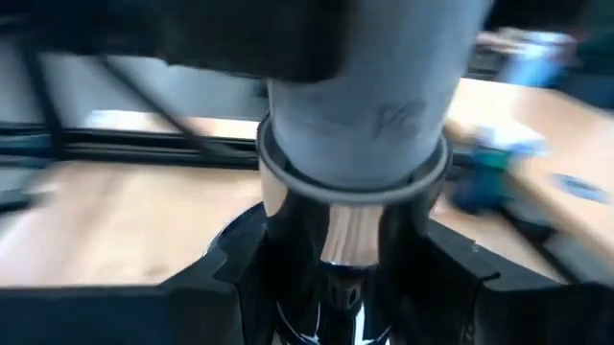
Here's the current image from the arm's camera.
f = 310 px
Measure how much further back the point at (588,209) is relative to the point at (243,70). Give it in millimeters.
~422 mm

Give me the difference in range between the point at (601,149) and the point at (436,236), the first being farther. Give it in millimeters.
~626 mm

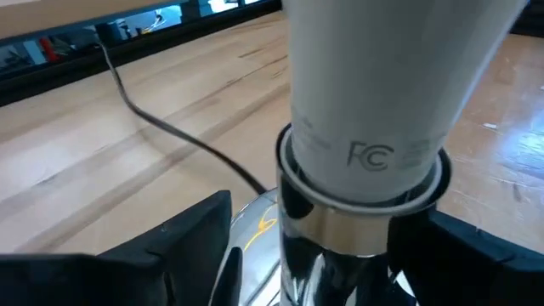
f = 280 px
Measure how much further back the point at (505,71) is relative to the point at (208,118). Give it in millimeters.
~77 mm

